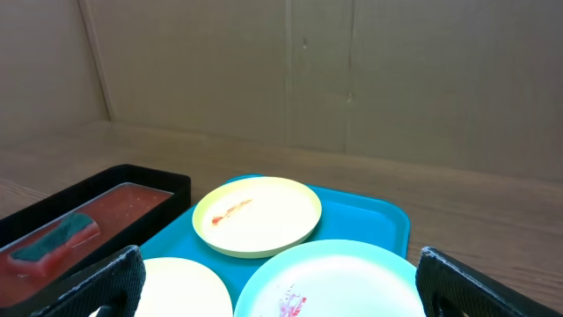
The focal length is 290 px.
Between the blue-white plate located at (353, 277) and the point at (215, 187), the one that lies farther from the camera is the point at (215, 187).
The camera's distance to the point at (467, 252) comes out to 34.7 centimetres.
The cardboard wall located at (353, 71) lies at roughly 56.8 centimetres from the camera.
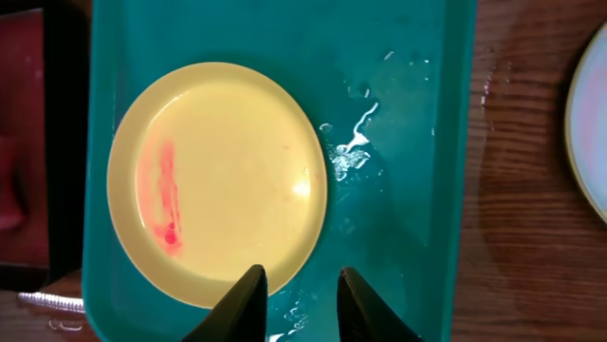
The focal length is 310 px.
Between the wet tray located at (398, 95) and the plate located at (218, 180), the one that lies farther from the camera is the plate.
The camera's distance to the point at (551, 141) comes out to 19.3 centimetres.
The point at (36, 128) lies at roughly 29.9 centimetres from the camera.
